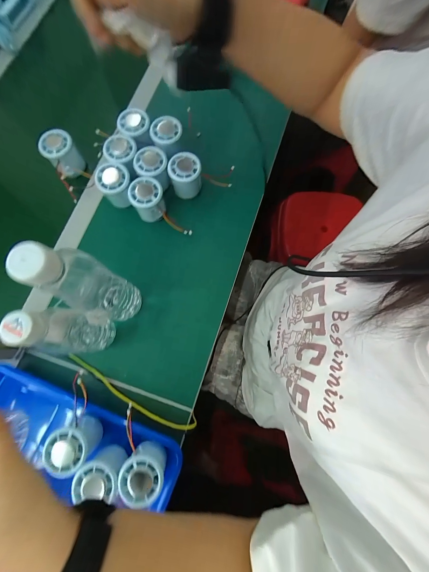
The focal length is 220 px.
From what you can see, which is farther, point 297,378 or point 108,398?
point 108,398

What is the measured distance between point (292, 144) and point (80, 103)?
2.556ft

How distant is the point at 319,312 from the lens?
0.855 feet

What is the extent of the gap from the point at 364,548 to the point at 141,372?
32.1cm

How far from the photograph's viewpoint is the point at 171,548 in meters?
0.189

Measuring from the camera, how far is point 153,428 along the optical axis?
1.080 feet

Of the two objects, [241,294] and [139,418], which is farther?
[241,294]

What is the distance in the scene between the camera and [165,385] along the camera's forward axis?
1.224ft

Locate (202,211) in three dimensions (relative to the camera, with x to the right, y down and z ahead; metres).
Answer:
(-0.026, -0.156, 0.466)

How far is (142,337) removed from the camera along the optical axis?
405mm

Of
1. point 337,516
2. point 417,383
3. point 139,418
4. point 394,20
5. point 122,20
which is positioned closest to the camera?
point 417,383

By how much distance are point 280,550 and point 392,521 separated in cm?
9.5

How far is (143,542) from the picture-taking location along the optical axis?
184mm

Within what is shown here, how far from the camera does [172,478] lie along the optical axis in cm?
29.8

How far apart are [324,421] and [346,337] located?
83 millimetres

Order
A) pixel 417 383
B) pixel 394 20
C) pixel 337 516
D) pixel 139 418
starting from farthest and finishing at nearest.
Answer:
pixel 394 20 > pixel 139 418 > pixel 337 516 > pixel 417 383

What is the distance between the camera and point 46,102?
0.756 meters

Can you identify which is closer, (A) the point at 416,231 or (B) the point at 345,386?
(A) the point at 416,231

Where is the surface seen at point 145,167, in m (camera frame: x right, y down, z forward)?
(-0.120, -0.205, 0.384)

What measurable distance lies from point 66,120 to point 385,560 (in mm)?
1249

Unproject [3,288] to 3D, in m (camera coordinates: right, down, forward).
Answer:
(-0.582, 0.009, 0.590)

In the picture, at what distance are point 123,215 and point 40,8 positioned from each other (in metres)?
0.630

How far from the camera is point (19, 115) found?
741mm
